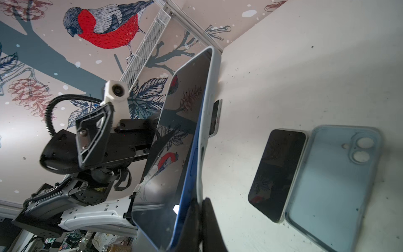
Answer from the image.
The distance from the camera to the point at 103,137 comes out to 17.1 centimeters.
The camera is separated from the pale grey phone case located at 207,105 by 10.5 centimeters.
Looking through the camera, the point at 306,202 is about 20.4 centimeters away.
Taking depth into account, the pale grey phone case located at 207,105 and the point at 103,137 are 14.2 centimeters apart.
